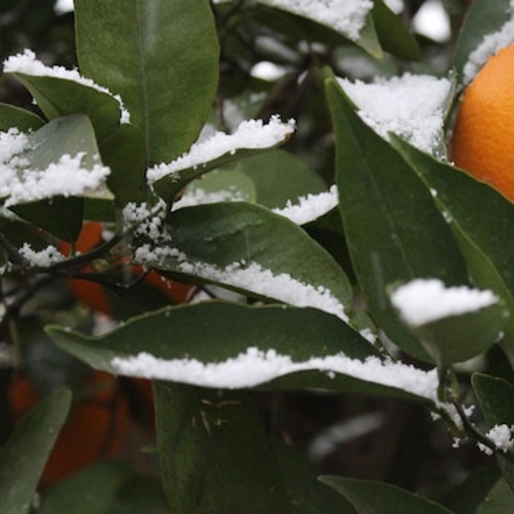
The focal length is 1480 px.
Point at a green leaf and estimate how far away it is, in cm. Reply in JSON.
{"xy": [247, 342], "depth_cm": 39.6}
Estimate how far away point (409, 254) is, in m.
0.394
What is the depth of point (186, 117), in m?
0.452
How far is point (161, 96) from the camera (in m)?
0.450
